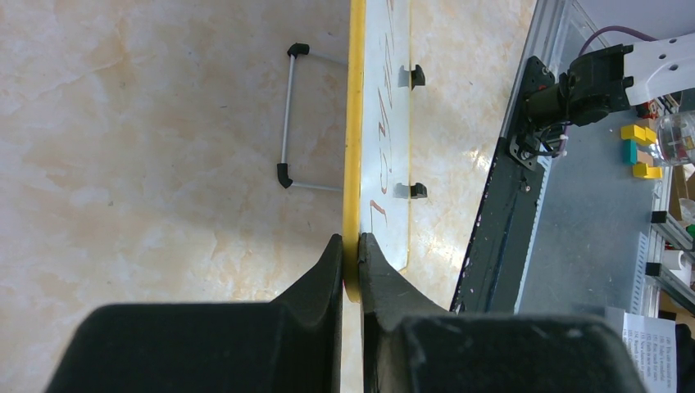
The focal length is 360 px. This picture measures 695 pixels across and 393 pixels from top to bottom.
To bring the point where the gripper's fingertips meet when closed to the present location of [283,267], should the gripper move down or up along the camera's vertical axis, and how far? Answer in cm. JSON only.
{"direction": "down", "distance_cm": 5.2}

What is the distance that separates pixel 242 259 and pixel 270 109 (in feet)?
0.505

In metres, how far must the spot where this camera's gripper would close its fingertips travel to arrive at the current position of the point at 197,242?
0.221

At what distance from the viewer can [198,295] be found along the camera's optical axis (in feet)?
1.037

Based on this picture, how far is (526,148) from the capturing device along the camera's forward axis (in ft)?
1.871

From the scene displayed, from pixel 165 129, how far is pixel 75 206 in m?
0.093

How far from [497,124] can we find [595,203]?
30.2 cm

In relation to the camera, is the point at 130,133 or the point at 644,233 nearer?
the point at 130,133

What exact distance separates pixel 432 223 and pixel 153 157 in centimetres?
32.7

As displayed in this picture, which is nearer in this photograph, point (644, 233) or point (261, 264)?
point (261, 264)

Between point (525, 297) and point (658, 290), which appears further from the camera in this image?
point (658, 290)

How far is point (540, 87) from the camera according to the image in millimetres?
609

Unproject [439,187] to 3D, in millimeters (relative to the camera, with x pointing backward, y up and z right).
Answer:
(-478, 13, 116)

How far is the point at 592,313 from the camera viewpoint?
2.107ft

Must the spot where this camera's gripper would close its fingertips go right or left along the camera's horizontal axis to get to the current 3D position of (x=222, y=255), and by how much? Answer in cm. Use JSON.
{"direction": "left", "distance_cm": 12.2}

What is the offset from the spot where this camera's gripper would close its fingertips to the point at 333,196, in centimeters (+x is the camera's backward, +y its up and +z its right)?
(-24.4, 1.9, -2.1)

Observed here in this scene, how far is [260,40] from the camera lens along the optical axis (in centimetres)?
36.5

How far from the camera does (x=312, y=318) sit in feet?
0.219

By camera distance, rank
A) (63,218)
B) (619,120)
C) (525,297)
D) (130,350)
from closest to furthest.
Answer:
(130,350), (63,218), (525,297), (619,120)

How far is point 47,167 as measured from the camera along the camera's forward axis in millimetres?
269

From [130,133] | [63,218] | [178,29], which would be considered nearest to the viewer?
[63,218]

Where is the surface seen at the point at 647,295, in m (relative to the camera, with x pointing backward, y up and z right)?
(-0.762, -0.215, 0.641)

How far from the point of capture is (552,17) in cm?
66.3

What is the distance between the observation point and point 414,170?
458 mm

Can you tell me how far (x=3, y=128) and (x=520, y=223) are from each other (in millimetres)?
606

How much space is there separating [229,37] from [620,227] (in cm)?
80.6

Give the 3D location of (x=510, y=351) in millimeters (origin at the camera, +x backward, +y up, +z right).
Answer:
(-32, -14, 14)
